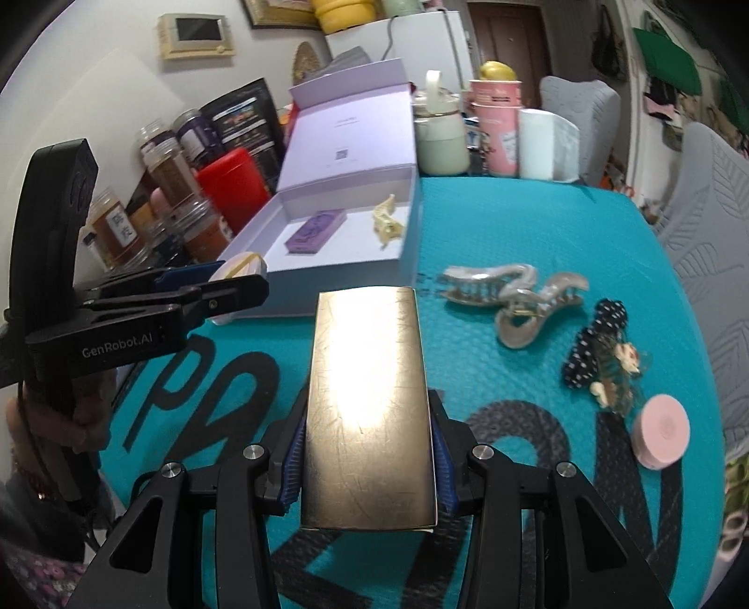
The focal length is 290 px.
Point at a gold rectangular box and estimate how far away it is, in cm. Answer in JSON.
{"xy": [368, 403], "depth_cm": 9.9}
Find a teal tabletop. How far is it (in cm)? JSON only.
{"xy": [515, 225], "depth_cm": 30.0}
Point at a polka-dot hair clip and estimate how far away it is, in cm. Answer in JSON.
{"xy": [592, 342], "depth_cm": 15.2}
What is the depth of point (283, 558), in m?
0.132
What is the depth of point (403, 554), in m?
0.125
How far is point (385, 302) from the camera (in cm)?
12.3
